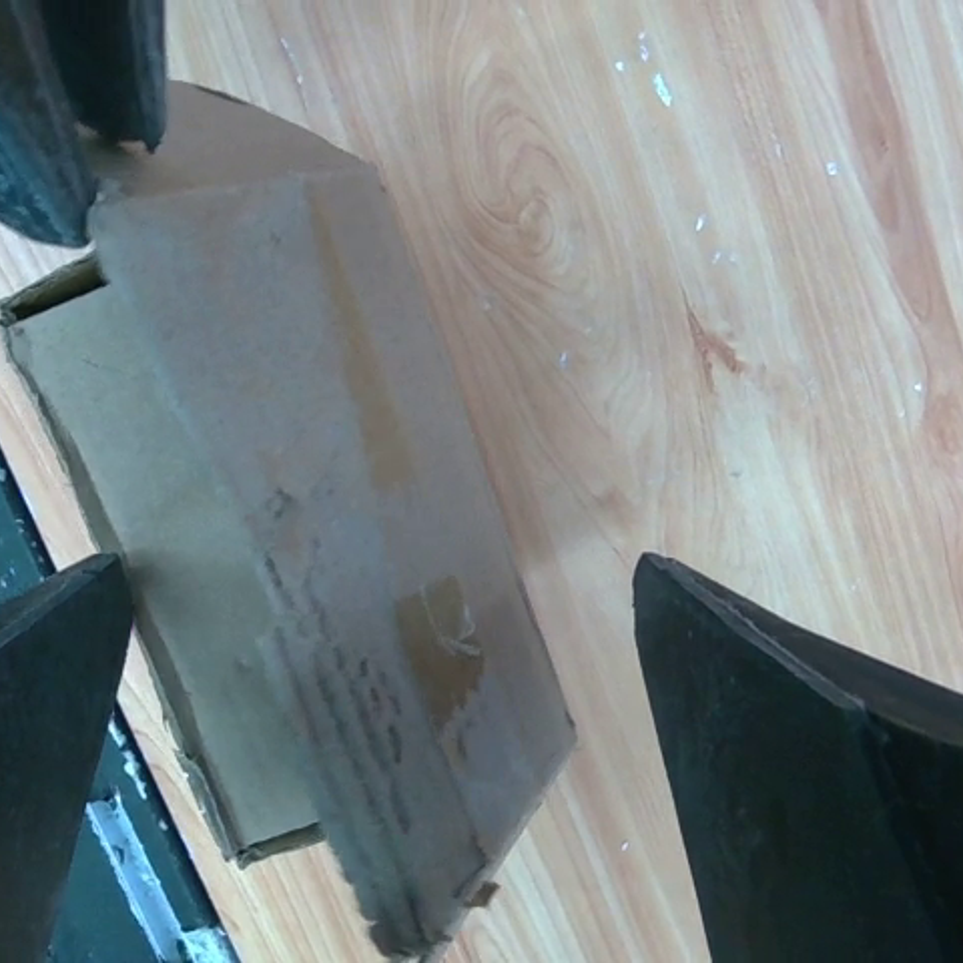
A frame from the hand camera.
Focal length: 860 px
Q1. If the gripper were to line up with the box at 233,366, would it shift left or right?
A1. left

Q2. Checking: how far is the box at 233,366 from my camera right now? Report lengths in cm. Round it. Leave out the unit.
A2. 11

